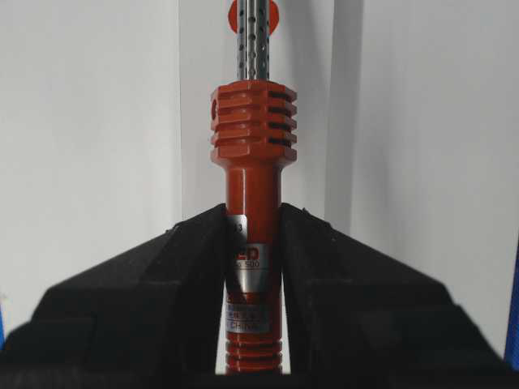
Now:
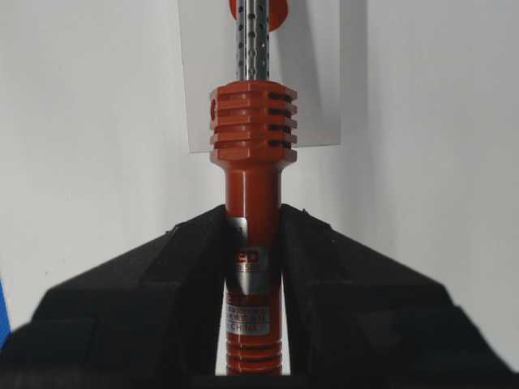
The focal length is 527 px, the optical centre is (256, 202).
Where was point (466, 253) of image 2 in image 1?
out of view
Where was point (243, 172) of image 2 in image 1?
moved
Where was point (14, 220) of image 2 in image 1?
hidden
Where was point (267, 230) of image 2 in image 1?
moved
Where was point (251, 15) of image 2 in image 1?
moved
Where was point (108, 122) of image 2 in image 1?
hidden
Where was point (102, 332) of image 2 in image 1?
on the gripper
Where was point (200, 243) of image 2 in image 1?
on the gripper
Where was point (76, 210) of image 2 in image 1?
hidden
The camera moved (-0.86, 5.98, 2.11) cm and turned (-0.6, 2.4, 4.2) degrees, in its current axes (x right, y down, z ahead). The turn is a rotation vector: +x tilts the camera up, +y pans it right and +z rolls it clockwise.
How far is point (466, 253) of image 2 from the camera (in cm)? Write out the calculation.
In image 1: out of view, so can't triangulate
Depth by eye ≈ 22.1 cm
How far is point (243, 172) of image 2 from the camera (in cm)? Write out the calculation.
In image 1: it moved, so can't triangulate
Depth by eye ≈ 14.7 cm
